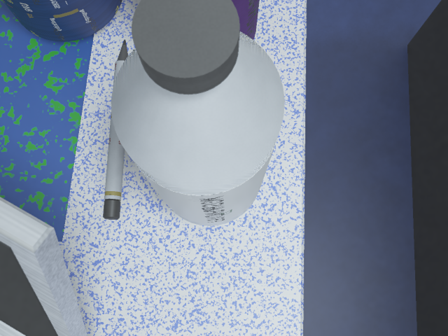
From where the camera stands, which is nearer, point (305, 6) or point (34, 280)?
point (34, 280)

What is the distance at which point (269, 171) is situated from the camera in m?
0.343

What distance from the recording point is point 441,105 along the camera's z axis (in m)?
1.024

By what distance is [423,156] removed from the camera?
1111mm

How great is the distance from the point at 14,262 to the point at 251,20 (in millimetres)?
217

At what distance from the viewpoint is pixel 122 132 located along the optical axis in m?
0.198

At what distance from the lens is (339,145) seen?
1192 millimetres

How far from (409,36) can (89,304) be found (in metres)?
1.130

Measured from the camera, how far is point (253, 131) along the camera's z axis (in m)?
0.188

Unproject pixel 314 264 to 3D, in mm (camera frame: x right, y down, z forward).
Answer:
(195, 207, 1137)

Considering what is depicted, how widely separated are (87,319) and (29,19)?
191 millimetres

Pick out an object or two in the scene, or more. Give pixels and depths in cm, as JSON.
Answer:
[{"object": "bottle", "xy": [201, 121], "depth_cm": 17.2}]

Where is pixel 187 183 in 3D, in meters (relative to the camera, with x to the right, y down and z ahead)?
(-0.014, 0.006, 0.197)

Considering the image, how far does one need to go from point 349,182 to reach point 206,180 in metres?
1.020

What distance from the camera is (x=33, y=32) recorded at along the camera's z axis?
1.159 ft

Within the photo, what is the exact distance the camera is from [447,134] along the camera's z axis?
988mm

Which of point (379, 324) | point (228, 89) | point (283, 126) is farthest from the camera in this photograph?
point (379, 324)

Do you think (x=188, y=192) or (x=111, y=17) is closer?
(x=188, y=192)
